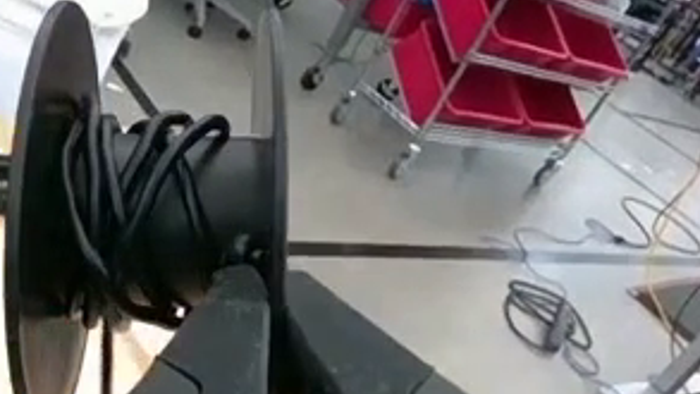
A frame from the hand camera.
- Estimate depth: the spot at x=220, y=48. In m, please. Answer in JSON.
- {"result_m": 3.60}
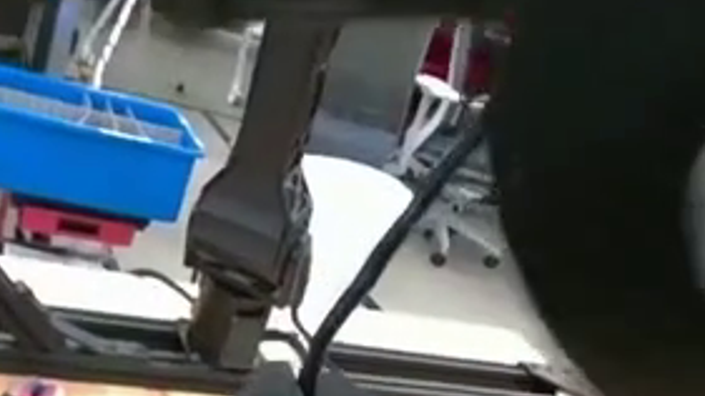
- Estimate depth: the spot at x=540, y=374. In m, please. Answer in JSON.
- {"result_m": 0.80}
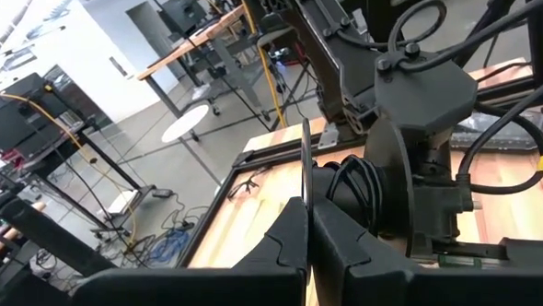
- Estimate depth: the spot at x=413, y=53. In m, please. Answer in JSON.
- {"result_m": 0.23}
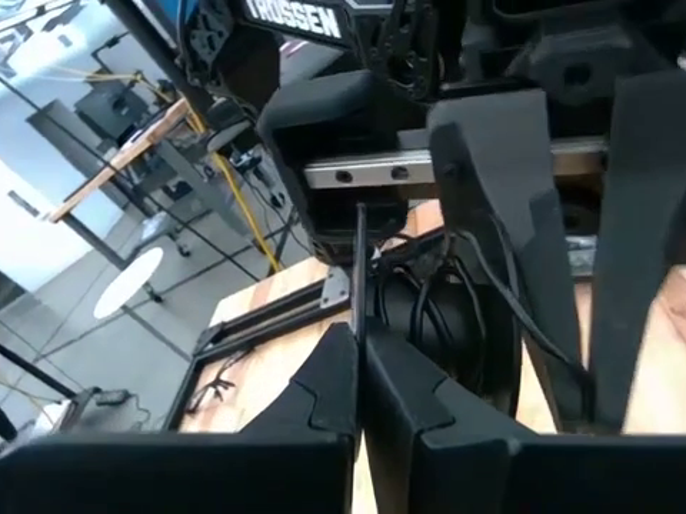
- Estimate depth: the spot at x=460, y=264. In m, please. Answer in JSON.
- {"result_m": 0.14}
